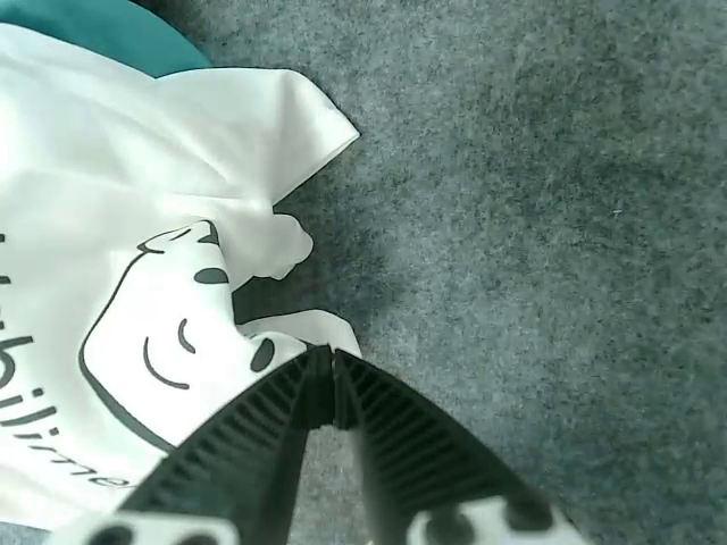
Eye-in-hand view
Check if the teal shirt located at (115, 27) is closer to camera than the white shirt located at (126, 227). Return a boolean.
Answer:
false
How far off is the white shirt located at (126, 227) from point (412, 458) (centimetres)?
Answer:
13.2 cm
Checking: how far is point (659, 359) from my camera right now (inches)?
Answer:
9.2 in
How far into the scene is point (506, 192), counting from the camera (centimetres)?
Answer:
23.4 cm
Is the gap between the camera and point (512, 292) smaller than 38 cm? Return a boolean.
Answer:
true
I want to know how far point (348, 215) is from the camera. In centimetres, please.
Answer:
24.3 cm
